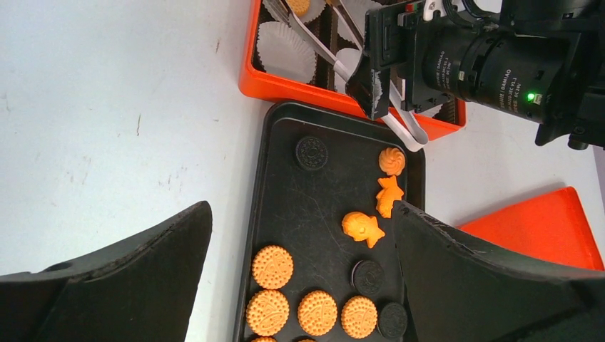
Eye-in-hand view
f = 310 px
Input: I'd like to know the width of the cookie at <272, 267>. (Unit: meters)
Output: 0.047 meters
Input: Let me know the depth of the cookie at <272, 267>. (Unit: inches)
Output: 13.6 inches
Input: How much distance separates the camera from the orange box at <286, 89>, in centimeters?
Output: 35.9 centimeters
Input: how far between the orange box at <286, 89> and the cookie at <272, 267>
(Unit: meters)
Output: 0.206 meters
